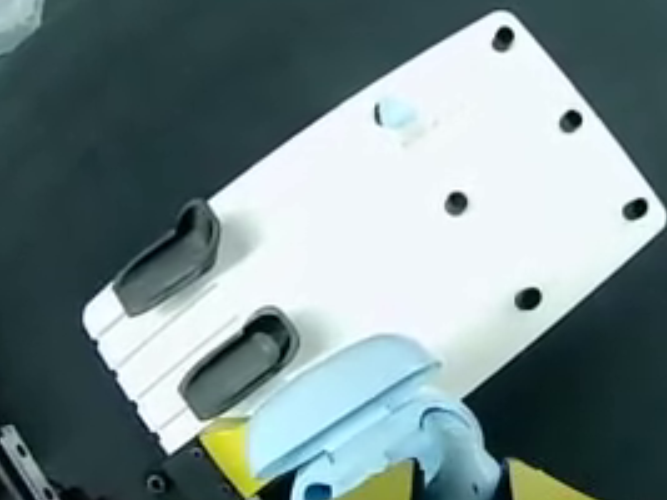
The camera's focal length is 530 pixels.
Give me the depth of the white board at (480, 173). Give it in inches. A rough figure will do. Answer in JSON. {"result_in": 10}
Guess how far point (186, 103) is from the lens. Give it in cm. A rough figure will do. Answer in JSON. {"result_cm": 29}
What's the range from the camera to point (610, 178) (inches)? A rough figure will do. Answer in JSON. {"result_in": 10}
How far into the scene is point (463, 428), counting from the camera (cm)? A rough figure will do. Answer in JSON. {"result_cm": 10}
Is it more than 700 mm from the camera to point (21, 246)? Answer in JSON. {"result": false}
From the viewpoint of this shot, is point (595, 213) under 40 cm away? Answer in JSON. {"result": true}
